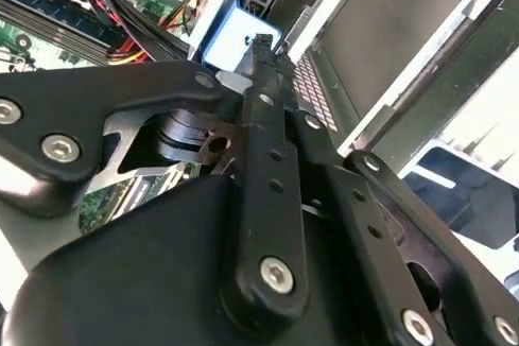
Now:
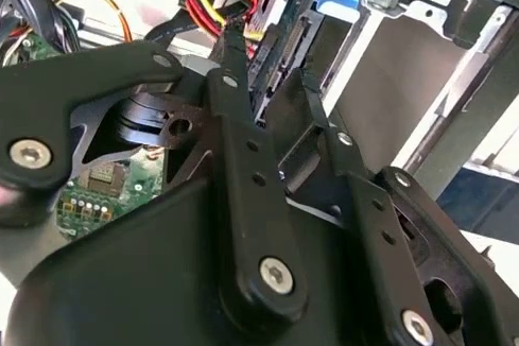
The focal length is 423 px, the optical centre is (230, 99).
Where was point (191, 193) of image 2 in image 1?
on the gripper
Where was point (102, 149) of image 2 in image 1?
on the gripper
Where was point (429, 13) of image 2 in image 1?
out of view
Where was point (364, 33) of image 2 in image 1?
out of view
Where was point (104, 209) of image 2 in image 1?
hidden
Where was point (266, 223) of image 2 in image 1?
on the gripper
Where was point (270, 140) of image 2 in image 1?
on the gripper
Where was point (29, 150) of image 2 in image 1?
on the gripper
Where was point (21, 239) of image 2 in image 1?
on the gripper
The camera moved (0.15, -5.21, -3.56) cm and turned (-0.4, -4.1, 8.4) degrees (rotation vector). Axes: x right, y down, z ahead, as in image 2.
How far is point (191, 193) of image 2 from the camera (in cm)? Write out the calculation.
In image 1: it moves with the camera, so can't triangulate
Depth ~ 8.0 cm
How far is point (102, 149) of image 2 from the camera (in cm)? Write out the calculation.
In image 1: it moves with the camera, so can't triangulate
Depth ~ 10.1 cm
